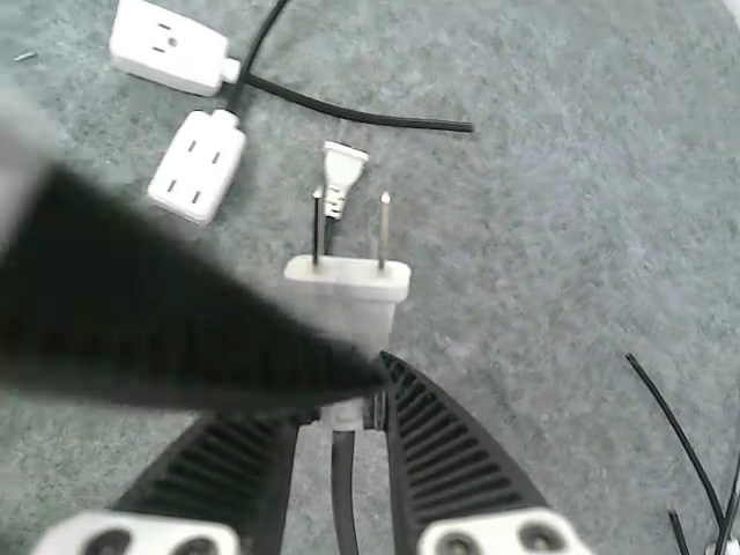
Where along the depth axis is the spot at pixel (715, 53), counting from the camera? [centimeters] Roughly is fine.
36 centimeters

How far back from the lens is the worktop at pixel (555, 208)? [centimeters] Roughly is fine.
32 centimeters

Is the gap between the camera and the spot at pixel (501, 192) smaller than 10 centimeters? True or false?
false

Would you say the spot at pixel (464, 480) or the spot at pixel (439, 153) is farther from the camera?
the spot at pixel (439, 153)

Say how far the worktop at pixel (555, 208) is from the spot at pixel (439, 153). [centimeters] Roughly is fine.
8 centimeters

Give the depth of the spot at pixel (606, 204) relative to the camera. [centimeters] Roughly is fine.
33 centimeters

